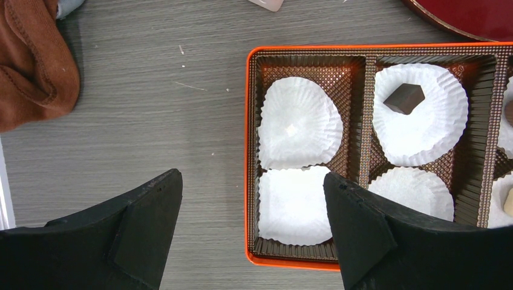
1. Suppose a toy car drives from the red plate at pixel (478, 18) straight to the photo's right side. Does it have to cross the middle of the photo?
no
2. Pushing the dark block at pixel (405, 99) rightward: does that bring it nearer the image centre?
no
